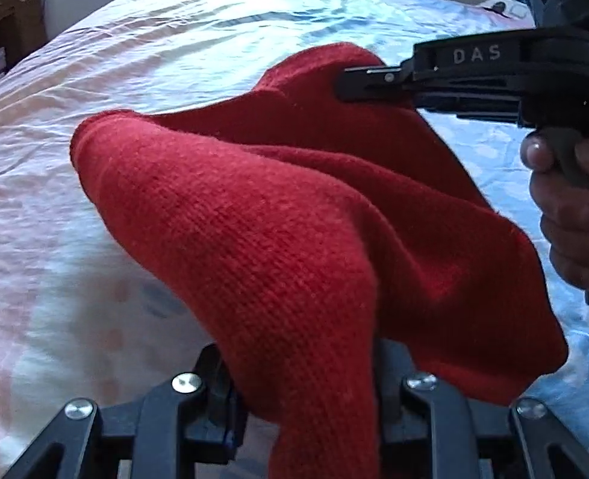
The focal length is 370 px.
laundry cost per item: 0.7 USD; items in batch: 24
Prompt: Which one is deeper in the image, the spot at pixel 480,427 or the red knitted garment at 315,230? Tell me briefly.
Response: the red knitted garment at 315,230

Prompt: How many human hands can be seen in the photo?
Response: One human hand is visible.

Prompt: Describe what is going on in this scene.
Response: A piece of soft red fabric is held up in front of the camera, with black gripper parts along the bottom edge. A hand at the right holds a black device whose tip touches the fabric. Behind it is a wrinkled, pale sheet-like surface with bluish and pinkish tones.

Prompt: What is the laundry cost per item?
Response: The laundry cost per item is 0.7 USD.

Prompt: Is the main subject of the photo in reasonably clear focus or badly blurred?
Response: Reasonably clear focus

